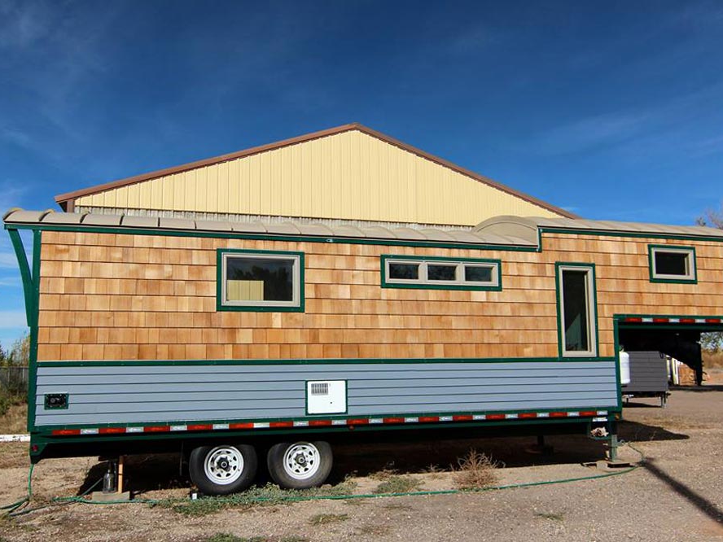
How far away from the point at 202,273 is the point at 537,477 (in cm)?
565

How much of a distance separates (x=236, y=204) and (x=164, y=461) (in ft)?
23.4

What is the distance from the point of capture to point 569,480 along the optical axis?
9080mm

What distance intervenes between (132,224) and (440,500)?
204 inches

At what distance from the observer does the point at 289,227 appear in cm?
910

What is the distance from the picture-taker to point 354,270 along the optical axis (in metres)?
8.98

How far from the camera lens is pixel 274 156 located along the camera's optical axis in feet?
54.7

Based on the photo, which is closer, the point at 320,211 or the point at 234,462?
the point at 234,462

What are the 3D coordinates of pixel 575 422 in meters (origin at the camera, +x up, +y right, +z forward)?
(-2.27, 3.20, 9.77)

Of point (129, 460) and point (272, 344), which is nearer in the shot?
point (272, 344)

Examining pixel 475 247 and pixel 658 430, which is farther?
pixel 658 430

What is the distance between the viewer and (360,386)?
8.74 metres

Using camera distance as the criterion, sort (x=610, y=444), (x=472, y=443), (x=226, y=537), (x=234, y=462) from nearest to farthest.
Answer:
(x=226, y=537)
(x=234, y=462)
(x=610, y=444)
(x=472, y=443)

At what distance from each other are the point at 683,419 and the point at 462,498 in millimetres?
10496

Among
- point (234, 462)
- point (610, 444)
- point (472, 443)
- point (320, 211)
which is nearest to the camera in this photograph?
point (234, 462)

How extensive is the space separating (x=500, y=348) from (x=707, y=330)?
13.2ft

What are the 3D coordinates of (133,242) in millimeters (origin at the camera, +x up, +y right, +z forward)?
(366, -2881, 8165)

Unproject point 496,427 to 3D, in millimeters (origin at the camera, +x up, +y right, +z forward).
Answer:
(-2317, 1991, 9628)

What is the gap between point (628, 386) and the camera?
13.3 meters

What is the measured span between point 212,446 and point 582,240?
6244 mm

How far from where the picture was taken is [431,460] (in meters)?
10.9

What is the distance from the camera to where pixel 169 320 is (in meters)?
8.13

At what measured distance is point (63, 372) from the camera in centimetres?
765
